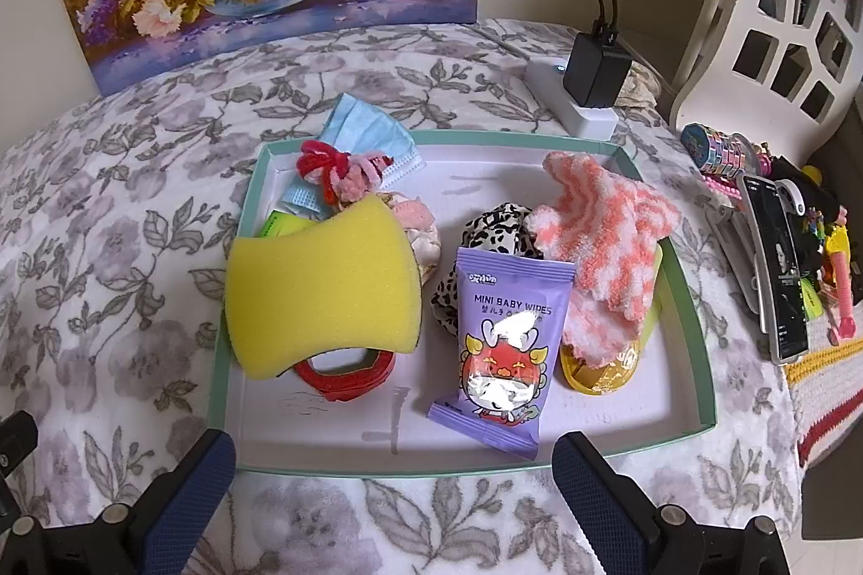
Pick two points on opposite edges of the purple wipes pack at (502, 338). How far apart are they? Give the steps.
Physical size ≈ 9.6 cm
Opposite edges: (483, 443), (517, 257)
Apparent size = √((517 − 483)² + (443 − 257)²) = 189 px
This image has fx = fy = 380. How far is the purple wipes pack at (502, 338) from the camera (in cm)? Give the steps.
Distance from the camera = focal length × physical size ÷ apparent size = 380 × 9.6 ÷ 189 = 19.3 cm
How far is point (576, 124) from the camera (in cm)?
28.3
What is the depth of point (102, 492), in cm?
18.6
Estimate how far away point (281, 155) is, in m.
0.269
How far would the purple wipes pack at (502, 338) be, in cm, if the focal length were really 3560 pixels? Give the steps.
Distance from the camera = focal length × physical size ÷ apparent size = 3560 × 9.6 ÷ 189 = 180.8 cm
